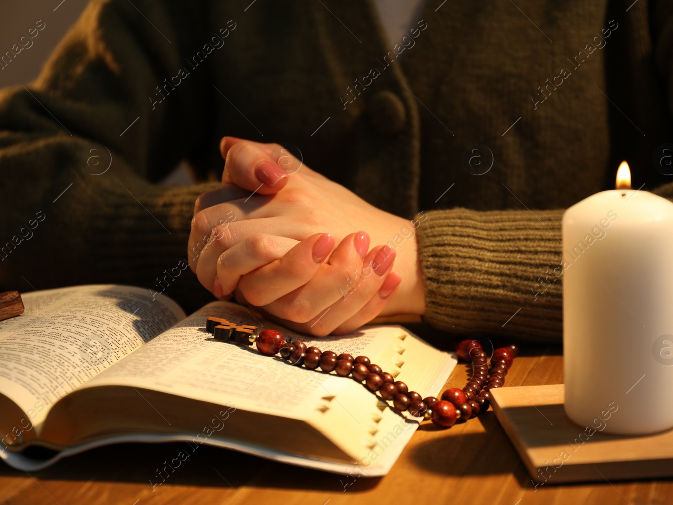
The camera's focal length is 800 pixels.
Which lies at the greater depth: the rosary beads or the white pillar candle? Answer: rosary beads
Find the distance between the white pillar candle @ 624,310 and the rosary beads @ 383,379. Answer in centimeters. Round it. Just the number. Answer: 15
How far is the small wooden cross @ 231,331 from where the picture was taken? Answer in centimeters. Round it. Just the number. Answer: 52
